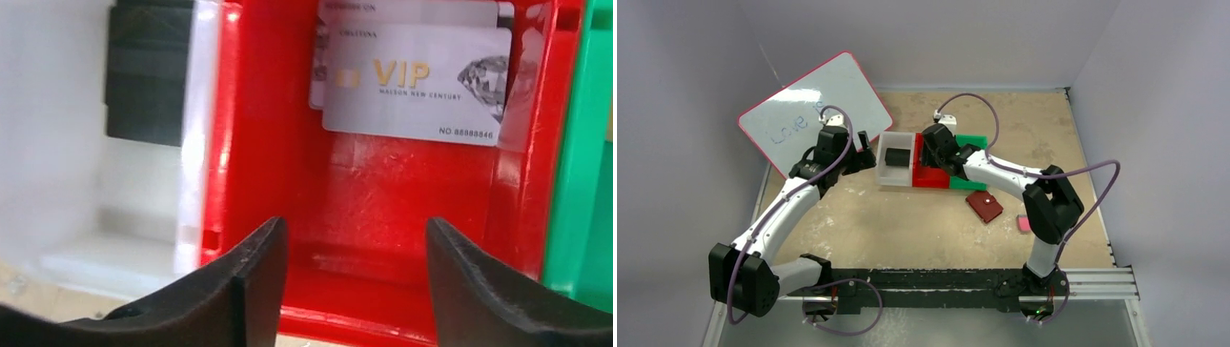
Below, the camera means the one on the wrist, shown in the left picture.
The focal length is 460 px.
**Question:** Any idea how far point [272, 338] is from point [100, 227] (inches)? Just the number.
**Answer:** 7.9

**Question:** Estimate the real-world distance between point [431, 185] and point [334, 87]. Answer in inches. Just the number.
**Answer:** 2.7

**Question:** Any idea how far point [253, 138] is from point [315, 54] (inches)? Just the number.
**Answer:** 2.8

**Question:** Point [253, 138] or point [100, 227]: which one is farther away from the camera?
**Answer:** point [100, 227]

